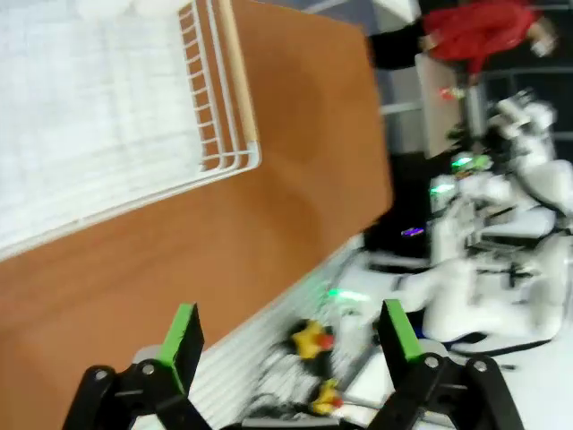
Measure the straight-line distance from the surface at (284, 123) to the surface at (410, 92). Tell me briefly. Just about 293.1cm.
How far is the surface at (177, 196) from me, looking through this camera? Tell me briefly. 45.5cm or so.
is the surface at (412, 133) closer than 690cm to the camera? Yes.
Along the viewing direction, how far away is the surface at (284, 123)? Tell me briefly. Depth: 62.7cm.
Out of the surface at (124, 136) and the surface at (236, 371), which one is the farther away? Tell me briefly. The surface at (236, 371), by depth.
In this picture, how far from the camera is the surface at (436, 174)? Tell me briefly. 179.1cm from the camera.
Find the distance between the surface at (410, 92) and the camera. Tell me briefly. 301.0cm from the camera.
